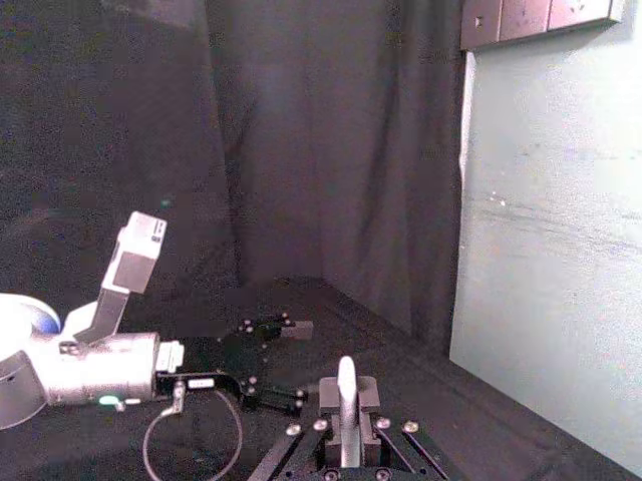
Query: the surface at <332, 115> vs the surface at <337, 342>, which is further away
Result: The surface at <332, 115>.
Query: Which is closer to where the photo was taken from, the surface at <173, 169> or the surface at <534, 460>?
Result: The surface at <534, 460>.
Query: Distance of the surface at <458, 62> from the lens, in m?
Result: 0.786 m.
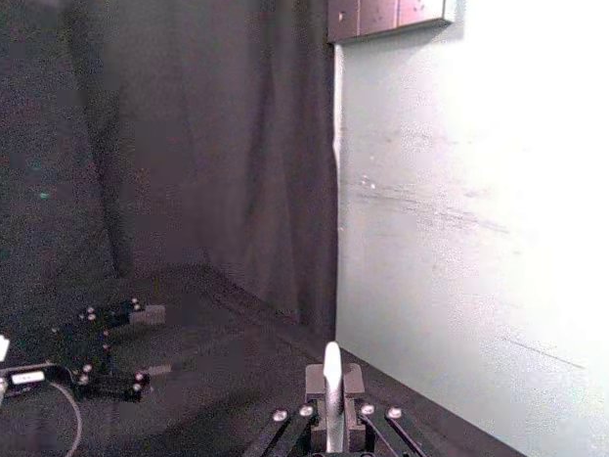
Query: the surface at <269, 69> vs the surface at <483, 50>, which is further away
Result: The surface at <269, 69>.
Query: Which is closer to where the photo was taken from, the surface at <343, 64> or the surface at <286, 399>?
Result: The surface at <286, 399>.
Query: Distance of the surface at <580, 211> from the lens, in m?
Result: 0.556 m.
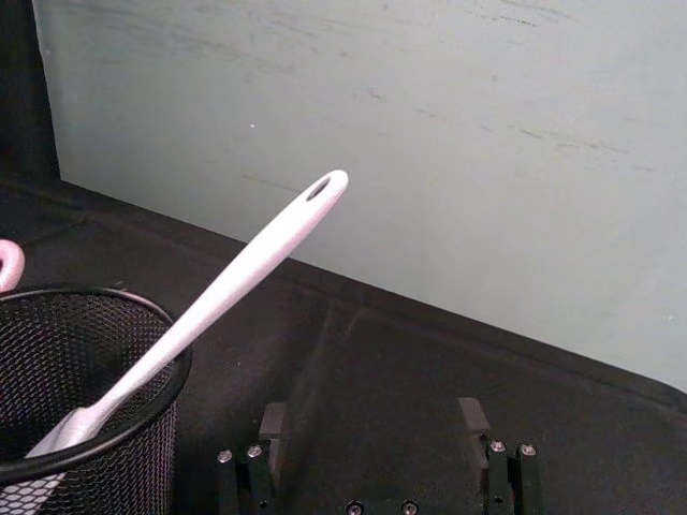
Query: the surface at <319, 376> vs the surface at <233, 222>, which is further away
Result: The surface at <233, 222>.
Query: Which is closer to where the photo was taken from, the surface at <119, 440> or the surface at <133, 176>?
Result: The surface at <119, 440>.
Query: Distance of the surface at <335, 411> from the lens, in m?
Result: 0.284 m.
